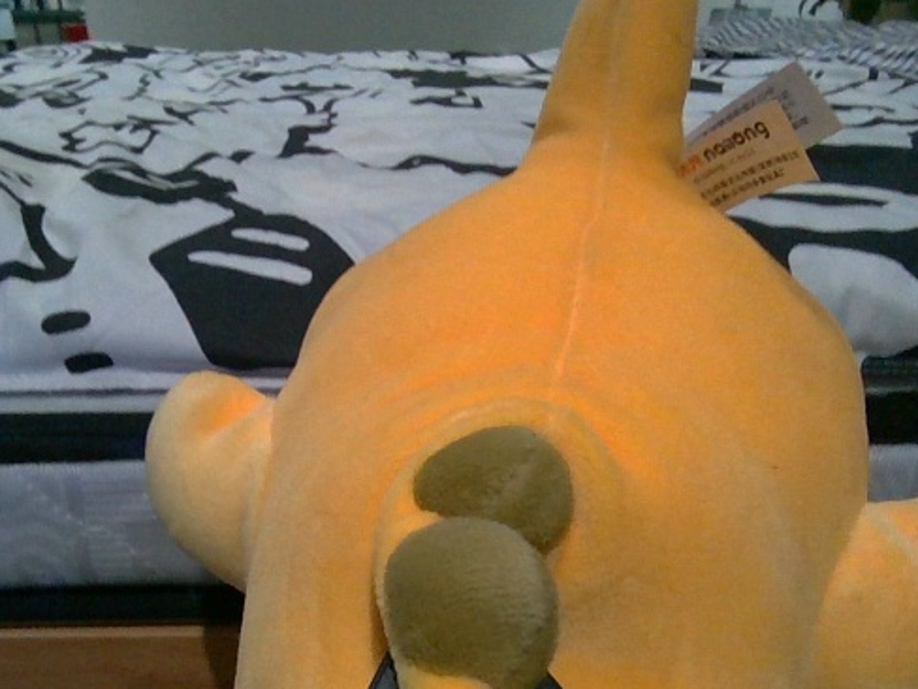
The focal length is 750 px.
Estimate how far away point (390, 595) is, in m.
0.081
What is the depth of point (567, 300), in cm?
13.8
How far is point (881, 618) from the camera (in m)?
0.141
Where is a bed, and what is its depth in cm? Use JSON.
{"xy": [66, 243], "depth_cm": 28.2}
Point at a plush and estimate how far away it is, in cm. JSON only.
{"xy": [589, 373], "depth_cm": 12.3}
